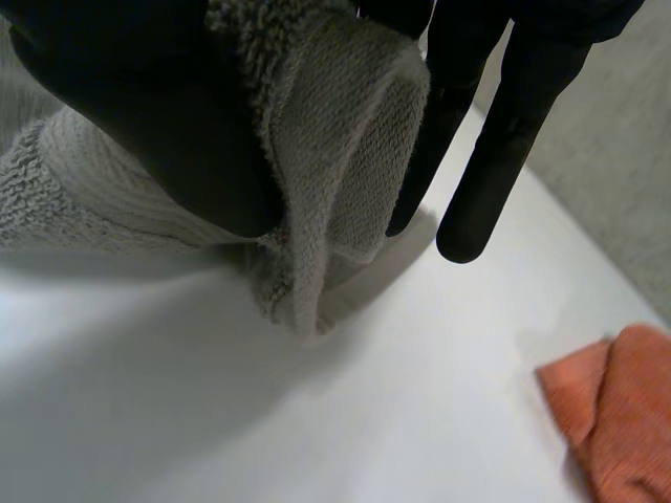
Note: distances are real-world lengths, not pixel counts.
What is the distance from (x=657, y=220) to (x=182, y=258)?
1.913 feet

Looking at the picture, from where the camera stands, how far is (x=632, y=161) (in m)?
0.518

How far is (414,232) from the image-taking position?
0.321 meters

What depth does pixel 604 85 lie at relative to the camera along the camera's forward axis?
515 millimetres

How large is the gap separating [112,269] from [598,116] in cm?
59.0

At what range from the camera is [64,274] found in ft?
0.543

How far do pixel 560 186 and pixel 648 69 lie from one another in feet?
0.544

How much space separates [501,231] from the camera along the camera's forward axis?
413mm

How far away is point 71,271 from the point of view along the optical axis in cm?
16.8

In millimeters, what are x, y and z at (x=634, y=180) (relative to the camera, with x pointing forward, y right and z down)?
(522, 387, -86)

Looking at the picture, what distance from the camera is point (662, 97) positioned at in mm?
482

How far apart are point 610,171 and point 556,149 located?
2.91 inches

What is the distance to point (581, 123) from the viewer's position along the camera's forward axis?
1.781 feet

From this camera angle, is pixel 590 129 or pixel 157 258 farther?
pixel 590 129

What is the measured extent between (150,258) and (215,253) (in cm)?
3.1

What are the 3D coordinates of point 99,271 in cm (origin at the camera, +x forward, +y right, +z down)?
(17.3, -9.8, 1.0)

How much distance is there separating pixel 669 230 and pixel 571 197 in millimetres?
118

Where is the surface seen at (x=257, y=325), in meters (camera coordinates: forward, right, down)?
(0.197, -0.035, 0.037)

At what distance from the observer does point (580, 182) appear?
566 mm
